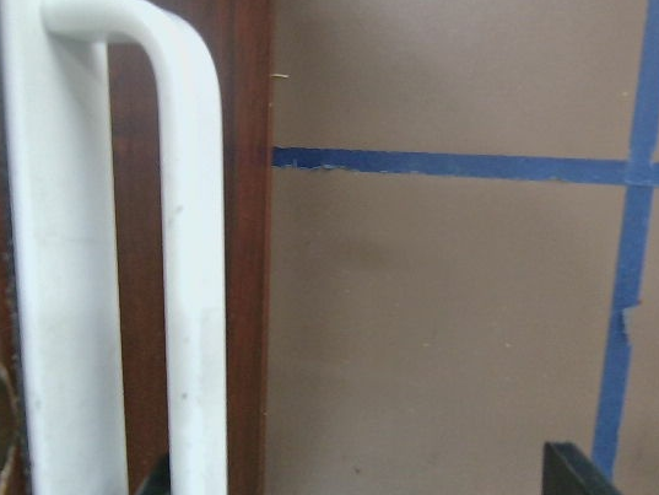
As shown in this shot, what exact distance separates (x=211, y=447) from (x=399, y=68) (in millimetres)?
189

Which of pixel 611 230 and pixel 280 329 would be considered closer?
pixel 611 230

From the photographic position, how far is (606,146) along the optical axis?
0.744 ft

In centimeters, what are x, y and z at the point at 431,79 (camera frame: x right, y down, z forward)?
(4.4, -7.2, 24.4)

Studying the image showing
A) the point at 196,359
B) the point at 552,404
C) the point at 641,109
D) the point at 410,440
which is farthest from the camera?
the point at 410,440

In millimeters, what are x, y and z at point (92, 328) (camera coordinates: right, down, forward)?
(-55, 19, 131)

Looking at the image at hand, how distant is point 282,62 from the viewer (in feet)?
0.861

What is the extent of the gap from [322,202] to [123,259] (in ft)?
0.432

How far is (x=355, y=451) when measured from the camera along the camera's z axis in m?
0.279

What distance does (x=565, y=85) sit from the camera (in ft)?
0.749

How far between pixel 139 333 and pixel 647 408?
206 mm

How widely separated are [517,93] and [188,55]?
6.52 inches

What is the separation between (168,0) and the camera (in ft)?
0.560

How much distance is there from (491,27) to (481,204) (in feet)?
0.239

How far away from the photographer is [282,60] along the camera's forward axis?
0.861 ft

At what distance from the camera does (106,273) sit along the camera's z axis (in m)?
0.134

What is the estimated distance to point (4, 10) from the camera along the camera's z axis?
10.4 cm

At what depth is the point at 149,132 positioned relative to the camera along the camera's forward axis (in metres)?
0.145

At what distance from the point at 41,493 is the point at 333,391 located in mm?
169

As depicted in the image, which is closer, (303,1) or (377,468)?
(303,1)

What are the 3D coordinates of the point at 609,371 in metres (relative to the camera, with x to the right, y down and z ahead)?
(0.117, 0.052, 0.238)

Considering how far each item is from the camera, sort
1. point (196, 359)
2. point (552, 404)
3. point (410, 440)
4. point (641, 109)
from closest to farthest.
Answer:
point (196, 359) < point (641, 109) < point (552, 404) < point (410, 440)

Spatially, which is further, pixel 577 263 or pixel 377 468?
pixel 377 468
